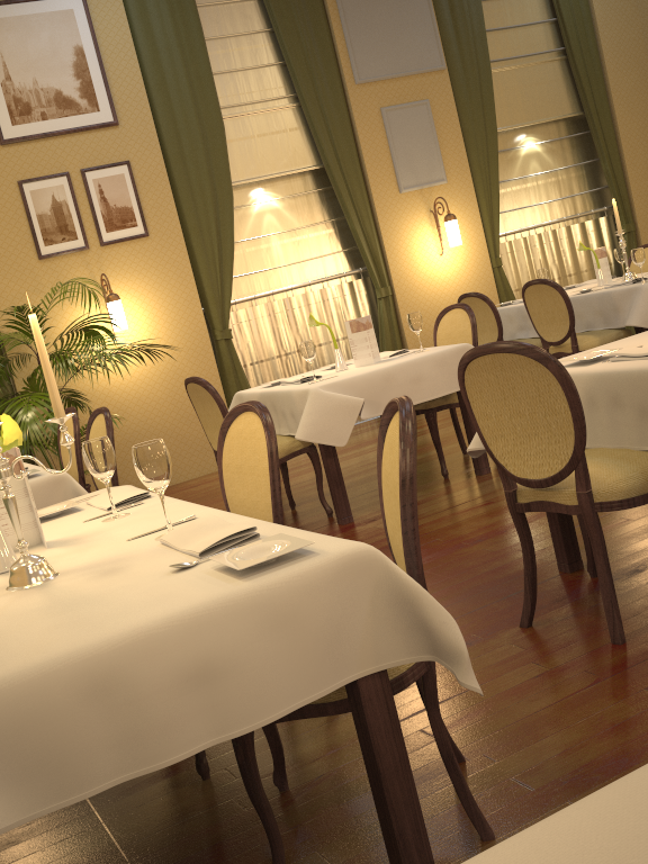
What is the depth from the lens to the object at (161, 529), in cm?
246.6
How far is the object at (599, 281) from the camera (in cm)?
805.1
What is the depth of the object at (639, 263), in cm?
667.4
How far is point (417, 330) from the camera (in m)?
5.62
